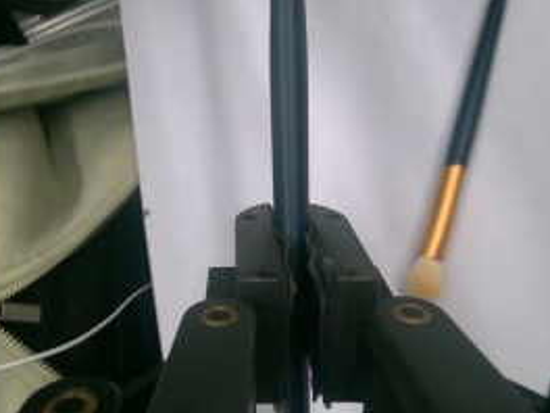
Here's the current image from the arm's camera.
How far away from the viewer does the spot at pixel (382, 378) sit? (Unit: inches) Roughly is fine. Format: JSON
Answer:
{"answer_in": 3}
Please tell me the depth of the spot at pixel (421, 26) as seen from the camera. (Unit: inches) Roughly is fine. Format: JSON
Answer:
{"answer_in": 8}
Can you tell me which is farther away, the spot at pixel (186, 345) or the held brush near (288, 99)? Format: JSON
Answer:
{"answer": "held brush near (288, 99)"}
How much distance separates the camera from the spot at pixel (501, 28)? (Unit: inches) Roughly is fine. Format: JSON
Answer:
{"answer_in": 7}
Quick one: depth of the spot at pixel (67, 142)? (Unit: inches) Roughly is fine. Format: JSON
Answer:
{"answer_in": 11}
